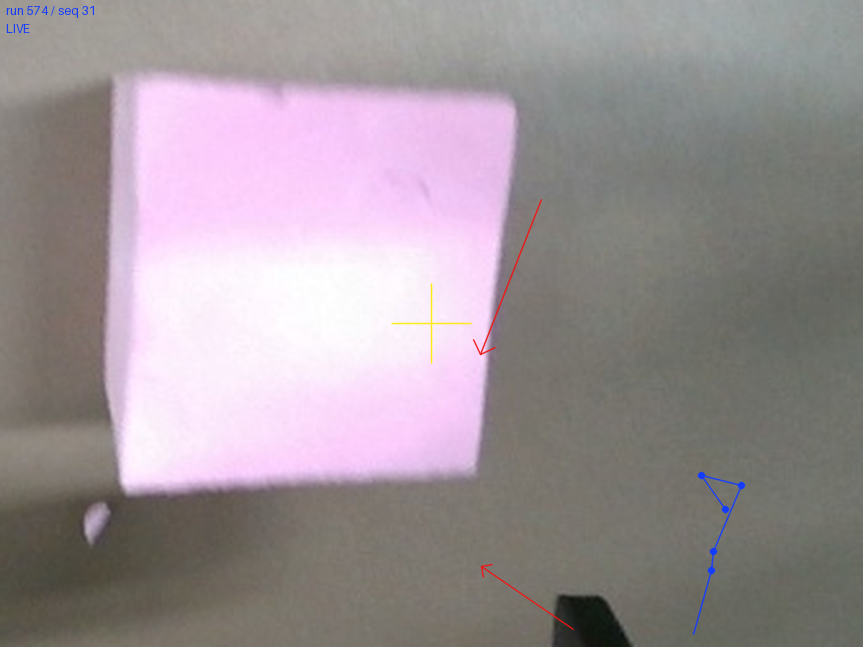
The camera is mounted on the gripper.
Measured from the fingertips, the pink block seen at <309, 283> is 0.06 metres away.
